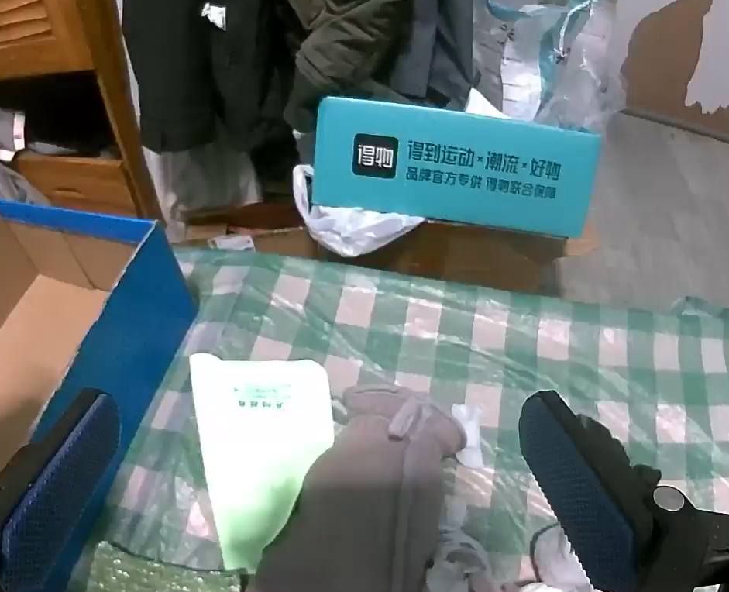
[request] Estimate depth: pixel (x=178, y=278). [centimeters] Just the number.
[reply] 36.9
[request] what depth is pixel (x=485, y=119) at
[centimeters] Just the number.
[reply] 50.8
[request] Please tell me the depth of pixel (x=424, y=387) as seen from the camera. [centimeters] Just the number.
[reply] 38.7
